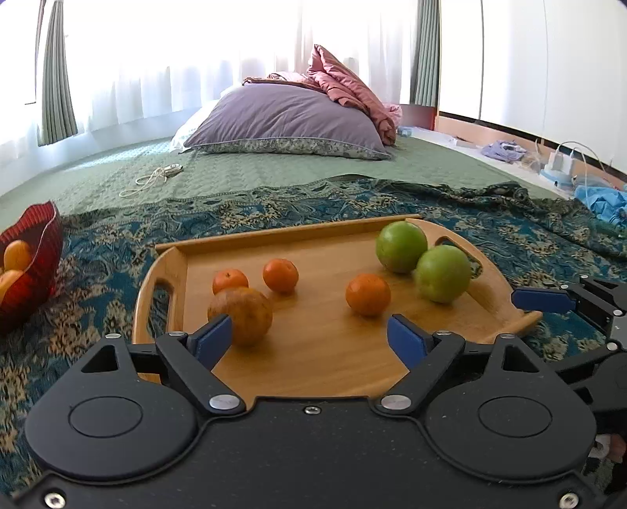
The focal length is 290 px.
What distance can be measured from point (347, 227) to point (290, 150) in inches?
22.42

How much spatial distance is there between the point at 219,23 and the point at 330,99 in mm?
874

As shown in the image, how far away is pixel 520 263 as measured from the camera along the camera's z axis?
1.113 ft

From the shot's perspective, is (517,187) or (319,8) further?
(319,8)

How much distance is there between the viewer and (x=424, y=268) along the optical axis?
261 mm

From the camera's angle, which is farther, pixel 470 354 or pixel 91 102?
pixel 91 102

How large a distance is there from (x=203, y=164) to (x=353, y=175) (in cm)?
45.6

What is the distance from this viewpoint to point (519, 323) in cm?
21.4

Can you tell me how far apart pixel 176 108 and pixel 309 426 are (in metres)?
1.63

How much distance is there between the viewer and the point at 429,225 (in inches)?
14.68

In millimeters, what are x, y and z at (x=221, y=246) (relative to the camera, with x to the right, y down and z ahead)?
(-110, 0, 347)

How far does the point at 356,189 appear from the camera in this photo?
1.882 feet

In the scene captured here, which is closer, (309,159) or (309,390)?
(309,390)

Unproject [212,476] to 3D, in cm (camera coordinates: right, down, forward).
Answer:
(-1.8, 4.0, 3.7)

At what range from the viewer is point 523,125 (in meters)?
0.97

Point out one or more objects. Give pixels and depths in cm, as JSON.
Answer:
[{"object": "tray", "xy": [313, 364], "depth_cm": 21.3}, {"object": "brownish fruit", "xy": [241, 315], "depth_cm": 20.1}]

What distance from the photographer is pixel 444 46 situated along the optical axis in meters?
1.29

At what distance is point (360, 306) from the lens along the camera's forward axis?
248mm
